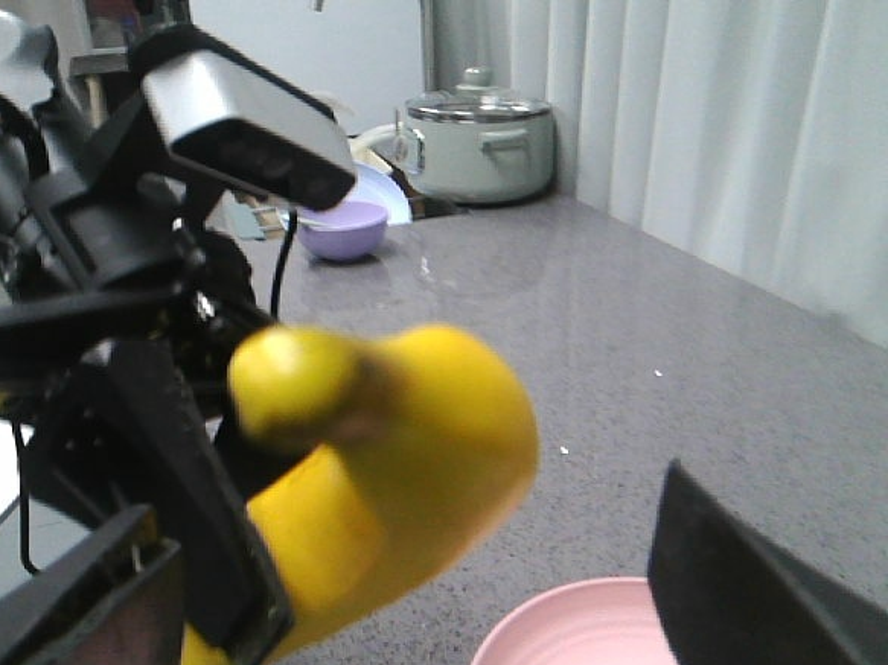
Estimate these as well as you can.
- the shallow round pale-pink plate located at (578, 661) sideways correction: 9 cm to the right
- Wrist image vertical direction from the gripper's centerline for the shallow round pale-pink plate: Down
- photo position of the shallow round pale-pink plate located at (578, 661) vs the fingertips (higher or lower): Lower
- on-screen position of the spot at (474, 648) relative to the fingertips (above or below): Below
